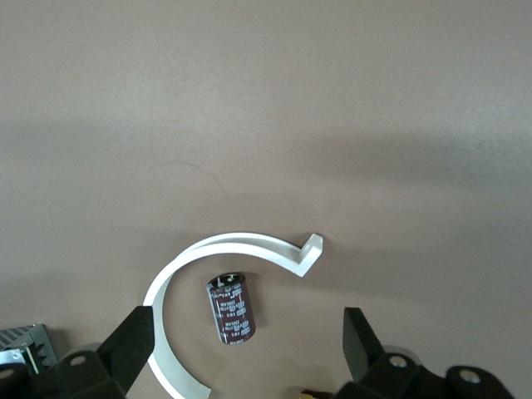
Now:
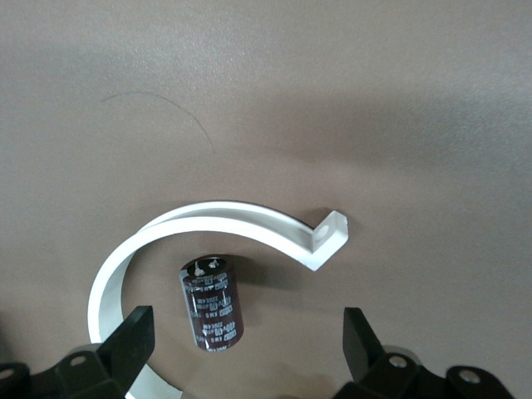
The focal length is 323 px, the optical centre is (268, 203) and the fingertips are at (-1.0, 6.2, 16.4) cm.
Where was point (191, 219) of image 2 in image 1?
[211, 246]
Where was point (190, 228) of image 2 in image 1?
[213, 251]
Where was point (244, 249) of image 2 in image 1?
[253, 267]
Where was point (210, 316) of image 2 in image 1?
[230, 316]
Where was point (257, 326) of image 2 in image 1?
[267, 326]
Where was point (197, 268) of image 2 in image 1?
[219, 281]
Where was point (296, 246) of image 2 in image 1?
[287, 260]
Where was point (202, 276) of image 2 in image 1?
[223, 286]
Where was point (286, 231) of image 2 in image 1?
[280, 250]
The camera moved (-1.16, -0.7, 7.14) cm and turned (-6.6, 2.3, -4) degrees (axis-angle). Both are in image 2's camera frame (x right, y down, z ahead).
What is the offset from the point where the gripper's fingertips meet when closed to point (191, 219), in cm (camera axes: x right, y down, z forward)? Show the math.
In image 1: (211, 246)
Lens distortion: small
Without the rotation = (211, 246) rotated by (6.6, -2.3, 4) degrees = (196, 204)
Disparity in y = 204 − 219 = -15 px
Pixels from centre = 204 − 203 = 1 px
Depth = (focal length × move down − pixels from centre × move ahead) / disparity = (323 × (-0.7) − 1 × 7.14) / (-15) = (-226.1 − 7.14) / (-15) = -233.24 / (-15) = 15.5 cm
Right of the camera = (x − centre x) × depth / focal length = (191 − 268) × 15.5 / 323 = -3.7 cm
Down from the camera = (y − centre y) × depth / focal length = (219 − 203) × 15.5 / 323 = 0.8 cm
Offset = (right, down, depth) − fingertips = (-3.7, 0.8, 15.5) − (-1.0, 6.2, 16.4) = (-2.7, -5.4, -0.9) cm
Between the fingers? no
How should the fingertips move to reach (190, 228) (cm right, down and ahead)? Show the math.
In image 1: (213, 251)
Lens distortion: small, but the point shifts too little to triangulate reliably
Depth ≈ 15.8 cm
Right of the camera = (x − centre x) × depth / focal length = (190 − 268) × 15.8 / 323 = -3.8 cm
Down from the camera = (y − centre y) × depth / focal length = (228 − 203) × 15.8 / 323 = 1.2 cm
Offset = (right, down, depth) − fingertips = (-3.8, 1.2, 15.8) − (-1.0, 6.2, 16.4) = (-2.8, -5.0, -0.6) cm
Between the fingers? no
